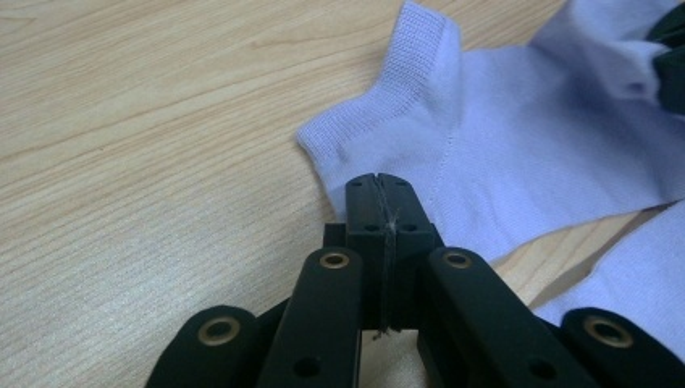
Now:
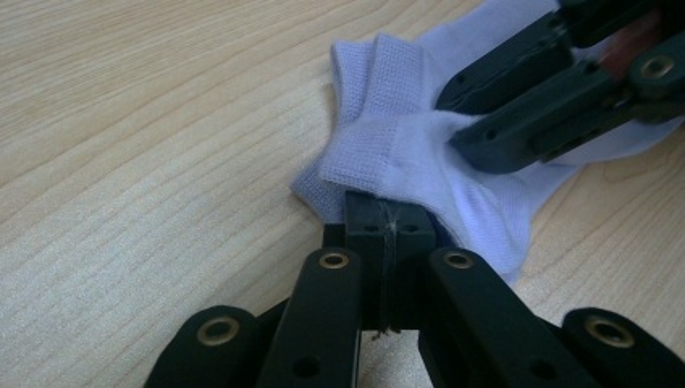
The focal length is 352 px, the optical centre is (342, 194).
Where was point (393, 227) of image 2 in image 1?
on the gripper
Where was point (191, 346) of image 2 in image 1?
on the gripper
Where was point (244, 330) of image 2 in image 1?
on the gripper
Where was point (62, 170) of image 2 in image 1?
out of view
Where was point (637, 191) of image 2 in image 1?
out of view
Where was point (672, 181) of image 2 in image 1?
out of view
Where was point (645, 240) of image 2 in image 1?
out of view
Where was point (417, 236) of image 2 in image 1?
on the gripper
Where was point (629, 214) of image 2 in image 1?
out of view
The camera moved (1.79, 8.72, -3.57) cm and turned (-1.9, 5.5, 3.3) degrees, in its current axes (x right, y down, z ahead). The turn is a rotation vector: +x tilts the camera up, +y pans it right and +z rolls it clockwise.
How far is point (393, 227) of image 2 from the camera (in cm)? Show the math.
Same point in image 1: it moves with the camera, so can't triangulate
Depth by eye ≈ 7.6 cm
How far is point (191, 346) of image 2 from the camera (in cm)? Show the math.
Same point in image 1: it moves with the camera, so can't triangulate
Depth by eye ≈ 5.3 cm
